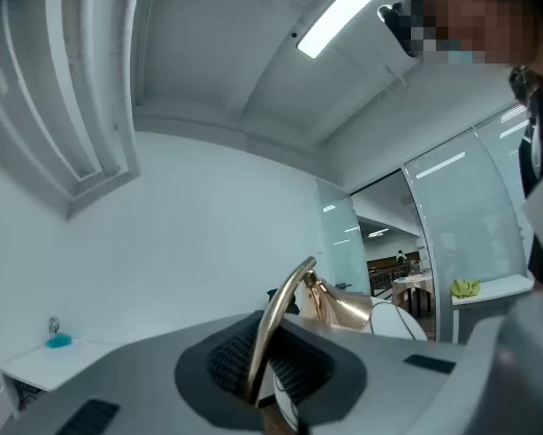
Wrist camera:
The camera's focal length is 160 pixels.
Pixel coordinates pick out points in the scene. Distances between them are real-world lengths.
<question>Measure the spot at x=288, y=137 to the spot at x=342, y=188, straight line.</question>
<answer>My estimate is 1.2 m.</answer>
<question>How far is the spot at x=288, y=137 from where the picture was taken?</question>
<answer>That's 2.4 m.</answer>
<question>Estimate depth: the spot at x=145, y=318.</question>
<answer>Approximately 0.7 m.</answer>
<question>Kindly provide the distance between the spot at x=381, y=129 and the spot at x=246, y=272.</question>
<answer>~2.7 m</answer>
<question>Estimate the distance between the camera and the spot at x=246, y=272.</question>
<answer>Approximately 1.2 m.</answer>
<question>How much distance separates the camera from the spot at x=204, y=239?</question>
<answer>1.1 m from the camera.</answer>
